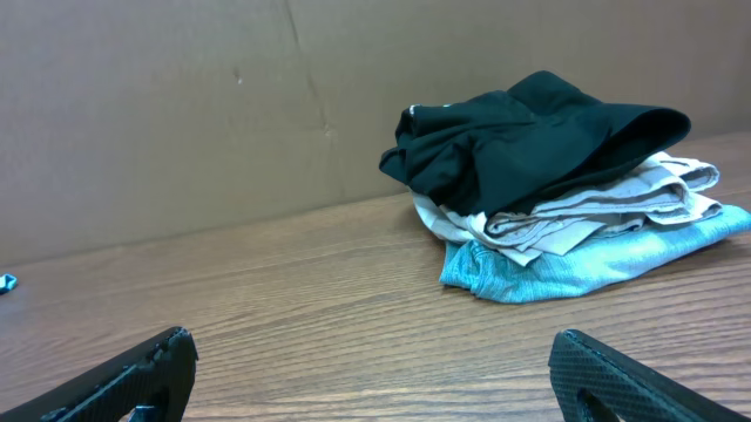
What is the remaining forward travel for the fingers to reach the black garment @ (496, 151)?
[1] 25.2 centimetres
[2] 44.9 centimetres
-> 1
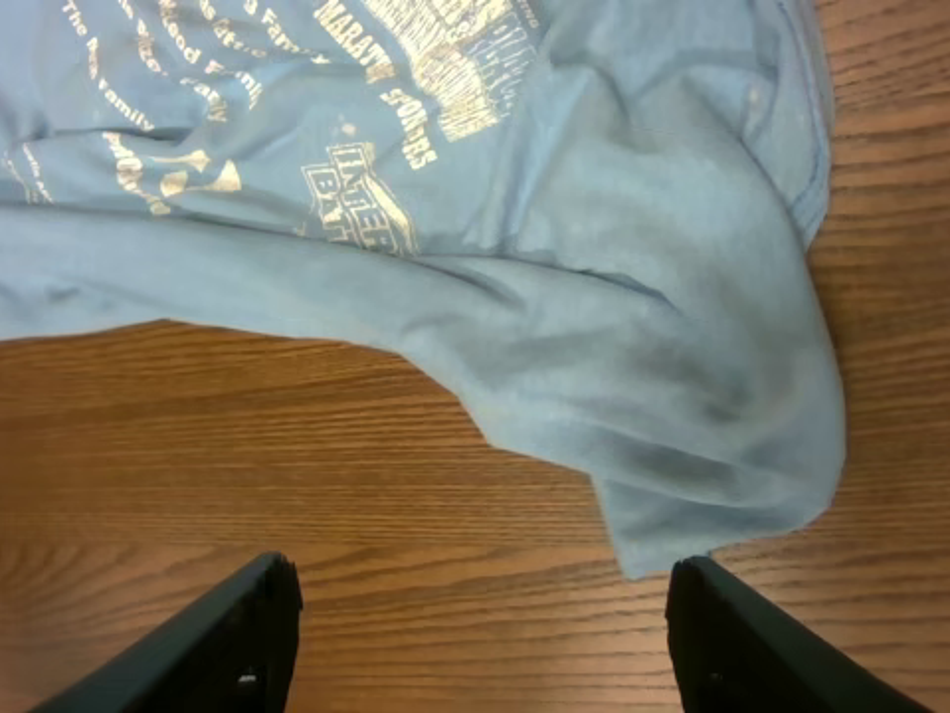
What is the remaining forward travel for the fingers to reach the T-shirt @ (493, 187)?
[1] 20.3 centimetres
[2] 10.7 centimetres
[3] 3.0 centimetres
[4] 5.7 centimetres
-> 1
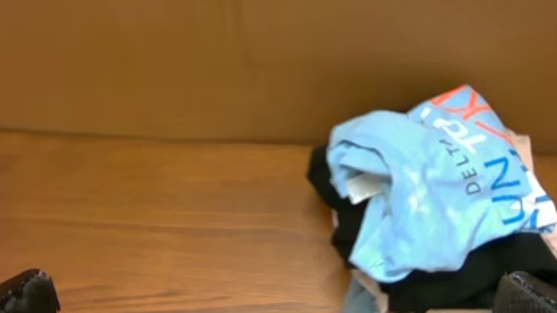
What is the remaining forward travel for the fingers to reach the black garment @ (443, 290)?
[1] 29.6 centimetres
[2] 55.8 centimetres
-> 1
